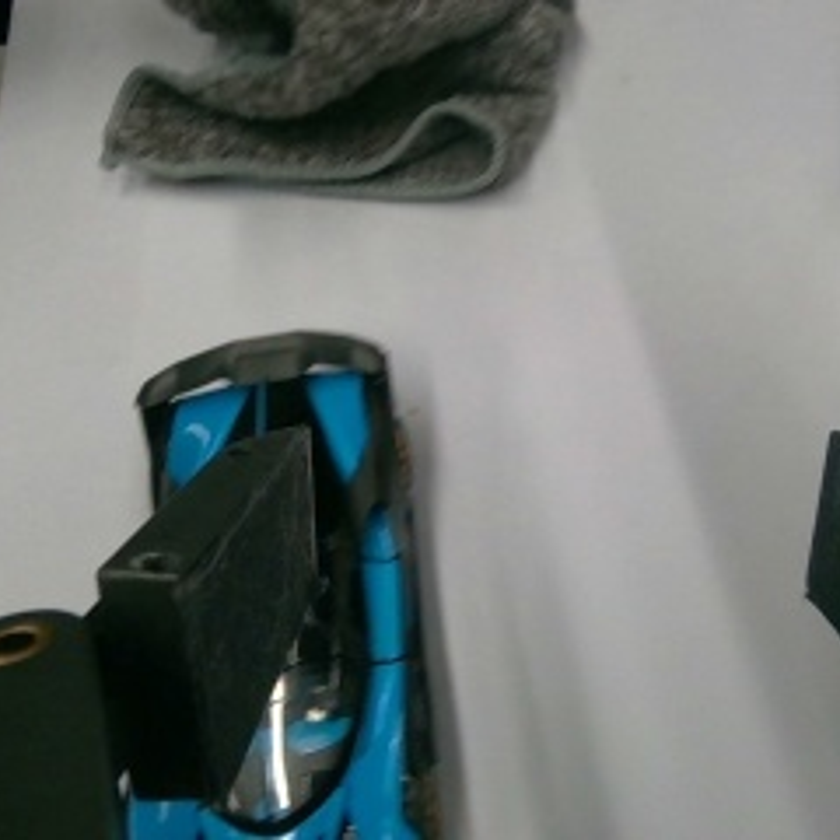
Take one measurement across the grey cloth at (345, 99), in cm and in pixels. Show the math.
True size ≈ 15.9 cm
Edge pixels: (120, 99), (554, 99)
Size in the image = 554 − 120 = 434 px
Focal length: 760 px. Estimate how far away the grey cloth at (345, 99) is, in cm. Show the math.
Distance from the camera = focal length × true size / size in the image = 760 × 15.9 / 434 = 27.8 cm
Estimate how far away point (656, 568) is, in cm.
20.1
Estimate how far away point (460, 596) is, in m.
0.20
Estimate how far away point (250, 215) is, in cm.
27.5
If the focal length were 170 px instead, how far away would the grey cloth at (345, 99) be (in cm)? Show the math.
Distance from the camera = focal length × true size / size in the image = 170 × 15.9 / 434 = 6.2 cm
